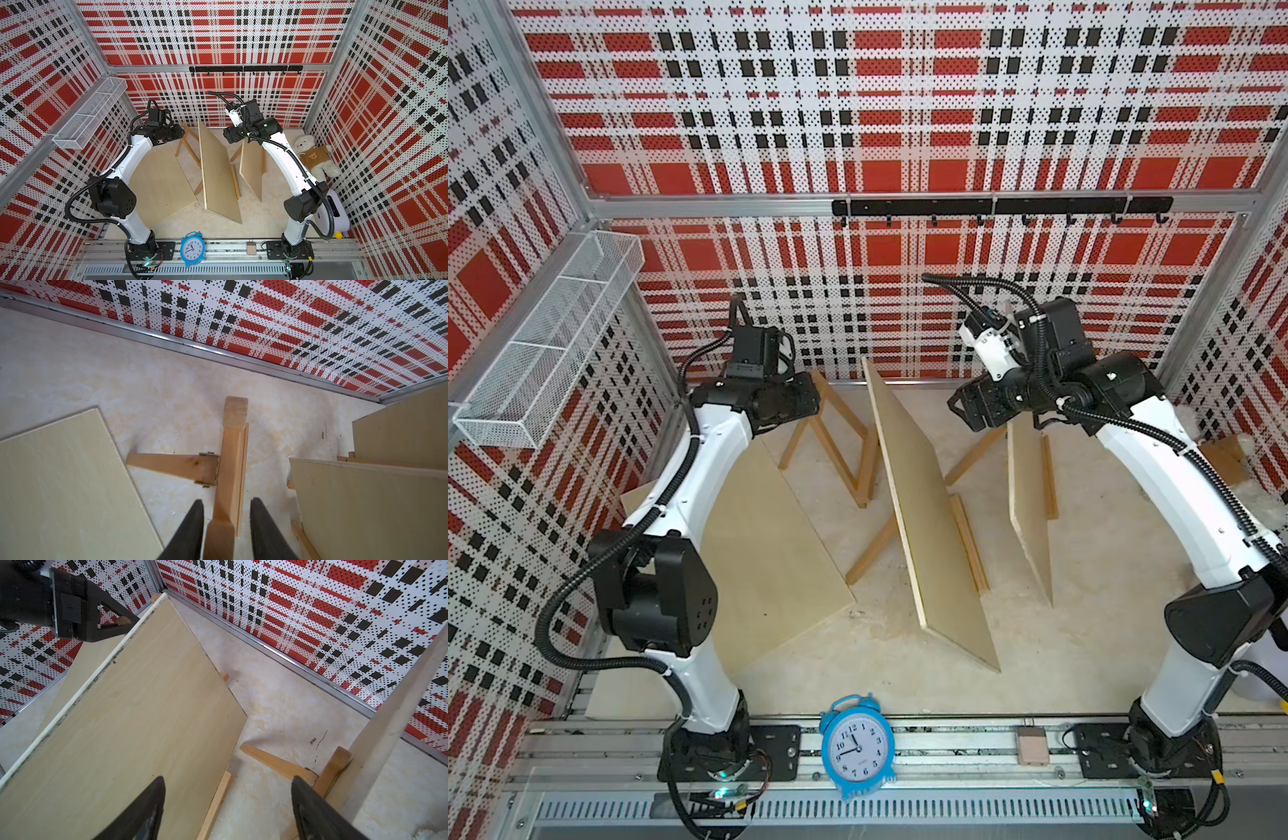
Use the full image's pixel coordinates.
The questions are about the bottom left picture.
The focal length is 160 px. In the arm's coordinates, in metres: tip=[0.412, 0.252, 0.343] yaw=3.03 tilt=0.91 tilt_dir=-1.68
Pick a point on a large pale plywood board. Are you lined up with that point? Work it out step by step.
Large pale plywood board: at (135, 710)
Where the gripper would land if lowered straight down: (225, 781)
Offset right in the image ≈ -0.098 m
Offset up in the image ≈ 0.066 m
Image right, in the arm's axes = (cos(yaw), sin(yaw)) = (cos(3.03), sin(3.03)) = (-0.994, 0.111)
Image up, in the arm's axes = (-sin(yaw), cos(yaw)) = (-0.111, -0.994)
Move = offset right × image right + offset up × image up = -0.098 × (-0.994, 0.111) + 0.066 × (-0.111, -0.994) = (0.090, -0.076) m
Goal = tip + move = (0.412, 0.252) + (0.090, -0.076) = (0.502, 0.176) m
Length of the move = √(0.090² + (-0.076)²) = 0.118 m
Lined up (within 0.02 m)? 0.118 ≥ 0.02, so no
